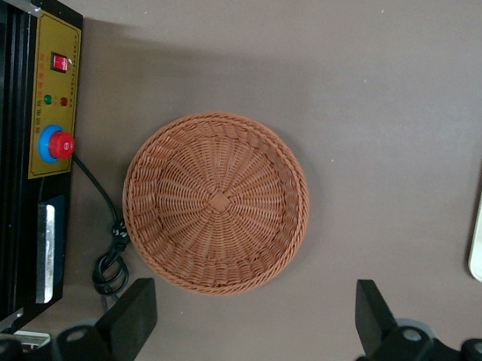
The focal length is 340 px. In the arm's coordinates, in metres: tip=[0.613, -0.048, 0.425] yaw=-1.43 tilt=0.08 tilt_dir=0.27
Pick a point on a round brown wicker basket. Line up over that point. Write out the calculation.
Round brown wicker basket: pixel (216, 203)
Where the gripper would land: (277, 185)
Offset right in the picture ≈ -0.102 m
Offset up in the picture ≈ -0.030 m
Picture right, in the arm's axes = (cos(yaw), sin(yaw)) = (cos(-1.43), sin(-1.43)) = (0.140, -0.990)
Picture up, in the arm's axes = (-sin(yaw), cos(yaw)) = (0.990, 0.140)
Move = offset right · picture right + offset up · picture up = -0.102 · (0.140, -0.990) + (-0.030) · (0.990, 0.140) = (-0.044, 0.097) m
Target = tip + move = (0.613, -0.048) + (-0.044, 0.097) = (0.569, 0.049) m
Distance to move = √((-0.044)² + 0.097²) = 0.107 m
Lined up to begin with (within 0.02 m)? 0.107 ≥ 0.02, so no
